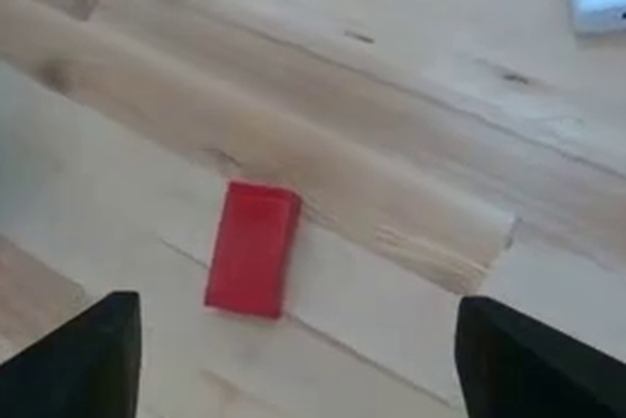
Input: how wide the red block is? I need it in inches.
Output: That'd be about 1.4 inches.
Input: What's the depth of the red block in this frame? I need it in inches.
Output: Its depth is about 14.0 inches.
Input: How long is the red block at its longest point? I need it in inches.
Output: 2.4 inches, roughly.
